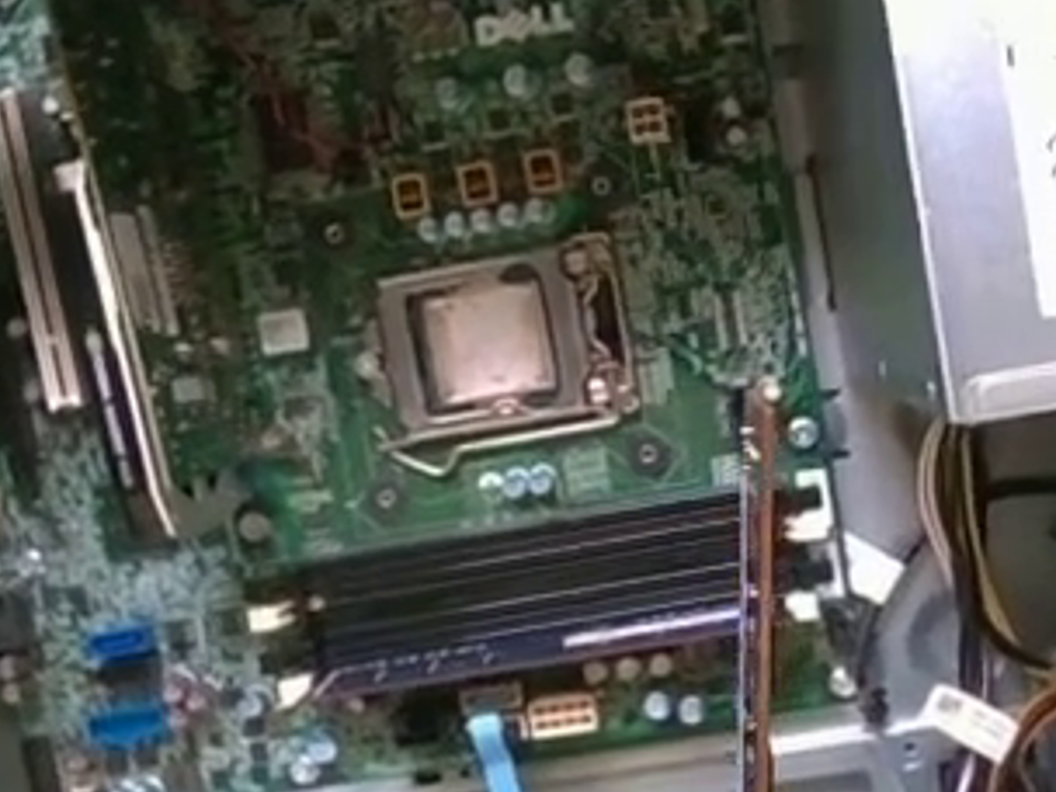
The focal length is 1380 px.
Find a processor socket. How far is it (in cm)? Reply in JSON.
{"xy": [498, 349], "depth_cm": 37.8}
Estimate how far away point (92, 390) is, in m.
0.377
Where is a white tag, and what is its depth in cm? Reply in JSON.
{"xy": [977, 724], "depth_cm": 36.5}
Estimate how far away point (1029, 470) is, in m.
0.393
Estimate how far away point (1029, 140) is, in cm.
23.4
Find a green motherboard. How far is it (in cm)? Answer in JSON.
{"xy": [446, 210], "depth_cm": 37.9}
